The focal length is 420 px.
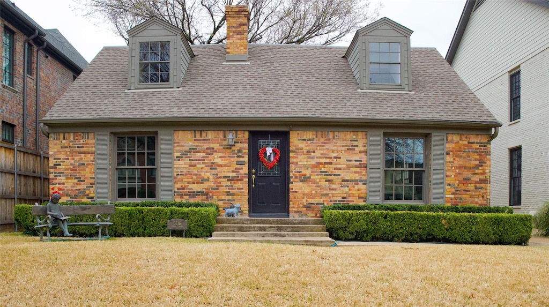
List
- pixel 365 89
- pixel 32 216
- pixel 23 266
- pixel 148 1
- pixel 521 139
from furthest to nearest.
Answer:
pixel 148 1, pixel 521 139, pixel 365 89, pixel 32 216, pixel 23 266

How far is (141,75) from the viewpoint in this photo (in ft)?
37.4

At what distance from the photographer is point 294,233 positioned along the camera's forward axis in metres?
8.84

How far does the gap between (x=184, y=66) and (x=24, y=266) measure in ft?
24.0

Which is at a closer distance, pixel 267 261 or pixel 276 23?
pixel 267 261

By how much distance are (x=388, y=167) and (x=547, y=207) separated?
4.16 metres

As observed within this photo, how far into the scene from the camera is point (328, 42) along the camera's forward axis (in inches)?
801

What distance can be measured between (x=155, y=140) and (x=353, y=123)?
16.3 ft

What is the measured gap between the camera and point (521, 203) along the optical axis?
1334cm

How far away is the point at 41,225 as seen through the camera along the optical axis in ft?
25.9

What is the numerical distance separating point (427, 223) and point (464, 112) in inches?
132

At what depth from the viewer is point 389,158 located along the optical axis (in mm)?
10523

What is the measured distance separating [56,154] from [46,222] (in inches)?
106

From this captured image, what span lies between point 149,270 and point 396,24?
9219 mm

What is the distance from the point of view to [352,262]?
6160mm

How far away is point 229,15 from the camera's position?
12.3 metres

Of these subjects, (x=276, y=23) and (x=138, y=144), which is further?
(x=276, y=23)

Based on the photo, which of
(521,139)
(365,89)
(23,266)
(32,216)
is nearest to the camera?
(23,266)

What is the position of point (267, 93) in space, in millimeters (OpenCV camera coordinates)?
(-192, -1591, 11000)

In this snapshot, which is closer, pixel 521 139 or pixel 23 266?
pixel 23 266

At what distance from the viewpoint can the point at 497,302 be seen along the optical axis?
4.70m

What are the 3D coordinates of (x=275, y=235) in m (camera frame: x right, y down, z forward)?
(0.02, 1.74, 8.80)

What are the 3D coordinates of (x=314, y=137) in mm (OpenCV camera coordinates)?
(992, -399, 10305)
